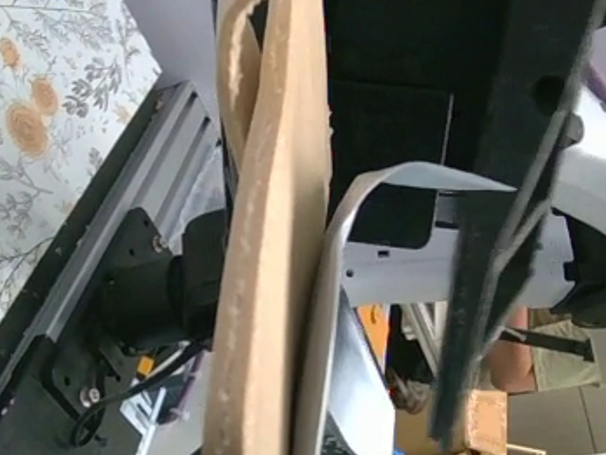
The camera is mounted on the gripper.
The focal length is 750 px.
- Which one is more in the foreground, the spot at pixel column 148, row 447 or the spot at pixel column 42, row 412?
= spot at pixel column 42, row 412
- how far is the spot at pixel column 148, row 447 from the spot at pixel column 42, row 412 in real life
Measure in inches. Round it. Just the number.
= 5
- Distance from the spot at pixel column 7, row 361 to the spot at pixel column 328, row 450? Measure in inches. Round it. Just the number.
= 16
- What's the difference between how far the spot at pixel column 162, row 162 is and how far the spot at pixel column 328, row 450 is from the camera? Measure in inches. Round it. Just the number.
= 24
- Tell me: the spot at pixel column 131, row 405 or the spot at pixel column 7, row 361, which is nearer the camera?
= spot at pixel column 7, row 361
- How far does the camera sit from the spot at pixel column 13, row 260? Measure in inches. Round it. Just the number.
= 19
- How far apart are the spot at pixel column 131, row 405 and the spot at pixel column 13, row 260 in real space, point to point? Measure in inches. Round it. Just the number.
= 6
